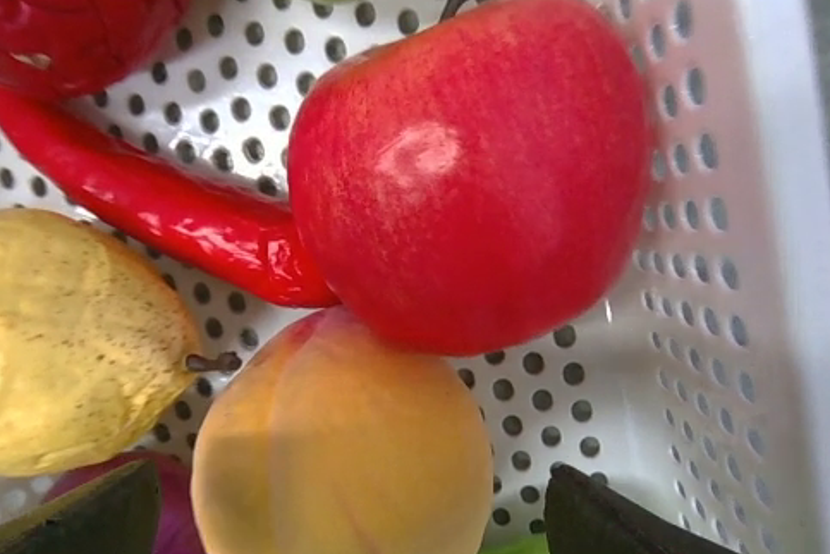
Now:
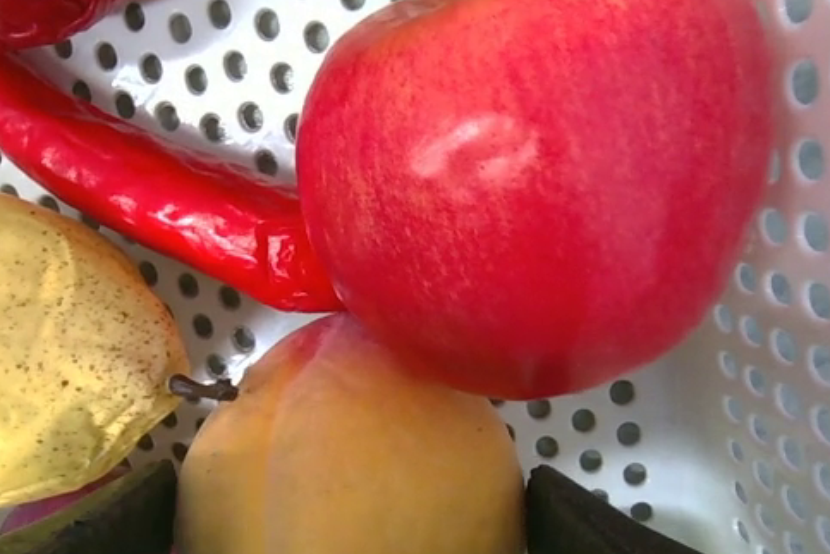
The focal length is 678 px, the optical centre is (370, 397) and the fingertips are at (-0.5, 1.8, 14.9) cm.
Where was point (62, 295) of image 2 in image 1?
[100, 287]
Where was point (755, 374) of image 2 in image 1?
[672, 343]
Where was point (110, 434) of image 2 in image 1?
[136, 405]
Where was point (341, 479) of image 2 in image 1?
[330, 424]
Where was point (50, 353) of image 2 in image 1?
[90, 332]
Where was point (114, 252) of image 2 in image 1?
[141, 259]
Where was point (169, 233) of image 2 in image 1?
[187, 241]
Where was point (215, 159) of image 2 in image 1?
[225, 183]
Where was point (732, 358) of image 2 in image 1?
[657, 335]
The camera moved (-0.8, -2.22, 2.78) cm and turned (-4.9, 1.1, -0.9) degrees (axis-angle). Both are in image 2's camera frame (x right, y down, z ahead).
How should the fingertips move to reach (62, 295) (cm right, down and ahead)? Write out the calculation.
Same point in image 1: (100, 287)
Lens distortion: small
With the camera's turn undone = (100, 287) rotated by (4.9, -1.1, 0.9) degrees = (82, 221)
Shift in y = 221 - 295 = -74 px
Pixels from centre = 221 - 397 = -176 px
Depth = (focal length × move down - pixels from centre × move ahead) / shift = (678 × (-2.22) - (-176) × 2.78) / (-74) = (-1505.16 - (-489.28)) / (-74) = -1015.88 / (-74) = 13.7 cm
Right of the camera = (x - centre x) × depth / focal length = (62 - 370) × 13.7 / 678 = -6.2 cm
Down from the camera = (y - centre y) × depth / focal length = (295 - 397) × 13.7 / 678 = -2.1 cm
Offset = (right, down, depth) - fingertips = (-6.2, -2.1, 13.7) - (-0.5, 1.8, 14.9) = (-5.7, -3.9, -1.2) cm
Between the fingers? no
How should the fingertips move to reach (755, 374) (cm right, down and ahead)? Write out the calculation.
Same point in image 1: (672, 343)
Lens distortion: small
With the camera's turn undone = (672, 343) rotated by (4.9, -1.1, 0.9) degrees = (661, 289)
Shift in x = 661 - 755 = -94 px
Pixels from centre = 661 - 370 = 291 px
Depth = (focal length × move right - pixels from centre × move ahead) / shift = (678 × (-0.8) - 291 × 2.78) / (-94) = (-542.4 - 808.98) / (-94) = -1351.38 / (-94) = 14.4 cm
Right of the camera = (x - centre x) × depth / focal length = (755 - 370) × 14.4 / 678 = 8.2 cm
Down from the camera = (y - centre y) × depth / focal length = (374 - 397) × 14.4 / 678 = -0.5 cm
Offset = (right, down, depth) - fingertips = (8.2, -0.5, 14.4) - (-0.5, 1.8, 14.9) = (8.7, -2.3, -0.5) cm
Between the fingers? no
